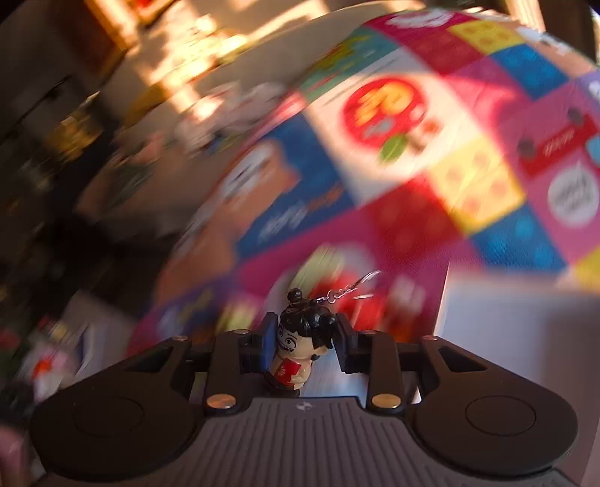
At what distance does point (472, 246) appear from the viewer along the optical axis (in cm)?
27.2

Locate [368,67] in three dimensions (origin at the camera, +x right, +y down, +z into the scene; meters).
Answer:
(0.104, -0.296, 0.369)

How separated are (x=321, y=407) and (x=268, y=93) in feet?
3.564

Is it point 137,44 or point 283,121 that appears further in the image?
point 137,44

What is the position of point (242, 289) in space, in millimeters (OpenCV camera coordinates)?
(-88, 53, 389)

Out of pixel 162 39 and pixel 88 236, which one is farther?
pixel 88 236

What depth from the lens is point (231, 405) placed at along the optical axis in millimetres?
54

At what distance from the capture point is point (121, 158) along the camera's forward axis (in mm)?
1607

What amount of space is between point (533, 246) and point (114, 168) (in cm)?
218.7

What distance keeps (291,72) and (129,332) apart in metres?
1.113

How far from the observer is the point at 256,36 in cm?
106.1

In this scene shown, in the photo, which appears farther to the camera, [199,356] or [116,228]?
[116,228]

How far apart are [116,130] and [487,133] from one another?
8.143ft

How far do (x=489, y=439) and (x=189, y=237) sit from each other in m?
0.492

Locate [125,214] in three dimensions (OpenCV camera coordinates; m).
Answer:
(-0.995, -0.214, 1.319)

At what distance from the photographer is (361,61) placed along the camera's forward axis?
379 millimetres

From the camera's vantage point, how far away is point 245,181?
43.7 centimetres

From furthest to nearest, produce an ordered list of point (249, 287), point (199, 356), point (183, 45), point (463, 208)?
point (183, 45), point (249, 287), point (463, 208), point (199, 356)

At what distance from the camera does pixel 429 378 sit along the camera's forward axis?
0.069 meters

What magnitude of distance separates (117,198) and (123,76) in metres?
1.024

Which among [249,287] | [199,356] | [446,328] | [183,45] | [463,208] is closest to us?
[199,356]

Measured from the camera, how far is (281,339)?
133mm

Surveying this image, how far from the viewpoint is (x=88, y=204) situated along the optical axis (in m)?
1.605
